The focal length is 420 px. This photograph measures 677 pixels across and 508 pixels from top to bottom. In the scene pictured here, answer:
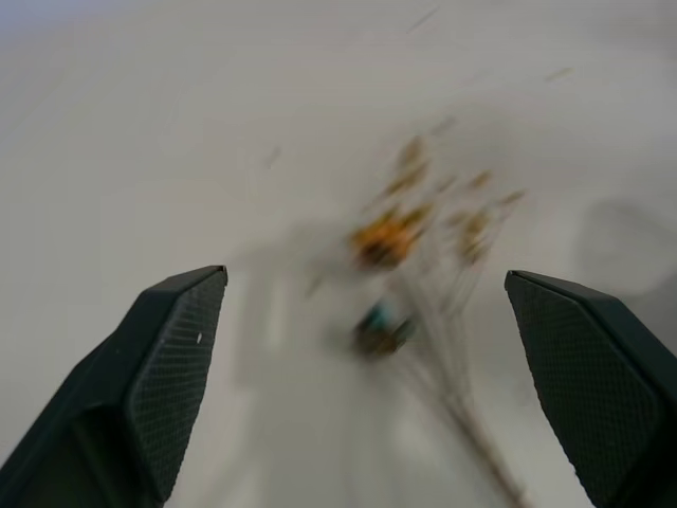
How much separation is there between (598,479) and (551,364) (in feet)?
0.071

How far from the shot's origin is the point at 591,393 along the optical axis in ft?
0.235

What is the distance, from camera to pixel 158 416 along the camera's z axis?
0.217 ft

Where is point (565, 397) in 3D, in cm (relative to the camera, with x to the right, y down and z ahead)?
(4.4, 2.7, 8.0)

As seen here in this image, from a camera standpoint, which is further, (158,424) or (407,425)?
(407,425)

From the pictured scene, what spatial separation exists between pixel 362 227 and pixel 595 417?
222 millimetres

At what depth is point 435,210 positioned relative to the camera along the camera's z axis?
29.0 cm

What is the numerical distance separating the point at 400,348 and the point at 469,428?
0.175 ft

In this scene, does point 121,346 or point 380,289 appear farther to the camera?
point 380,289

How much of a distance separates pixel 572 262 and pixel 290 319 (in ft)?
0.579

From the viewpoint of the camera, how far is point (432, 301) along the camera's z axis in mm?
248

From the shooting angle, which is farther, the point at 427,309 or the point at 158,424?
the point at 427,309

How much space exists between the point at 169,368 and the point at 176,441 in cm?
1.5

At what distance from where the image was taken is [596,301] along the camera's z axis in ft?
0.252

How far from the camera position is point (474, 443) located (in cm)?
19.9

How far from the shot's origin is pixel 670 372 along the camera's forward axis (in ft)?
0.203

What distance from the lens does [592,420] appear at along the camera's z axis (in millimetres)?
71

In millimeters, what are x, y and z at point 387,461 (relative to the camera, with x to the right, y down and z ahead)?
(24, 100, 202)

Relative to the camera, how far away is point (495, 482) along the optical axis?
18.7 centimetres

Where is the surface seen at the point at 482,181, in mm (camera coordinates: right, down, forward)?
(104, -54, 300)

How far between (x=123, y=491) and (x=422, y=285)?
0.692 feet
